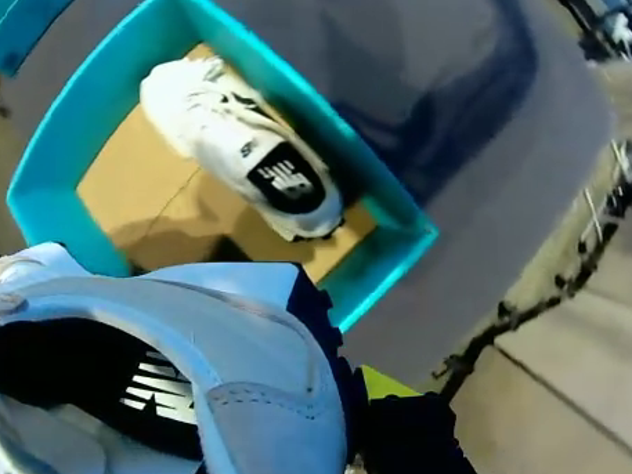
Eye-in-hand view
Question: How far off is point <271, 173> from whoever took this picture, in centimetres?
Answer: 30.7 cm.

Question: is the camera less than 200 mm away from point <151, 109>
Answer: No.

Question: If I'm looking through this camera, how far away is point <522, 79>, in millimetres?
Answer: 360 mm.

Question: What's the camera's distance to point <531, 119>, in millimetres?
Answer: 369 mm.

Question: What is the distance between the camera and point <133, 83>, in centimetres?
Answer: 27.9 cm.

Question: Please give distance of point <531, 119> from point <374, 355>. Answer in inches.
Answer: 18.6 in.

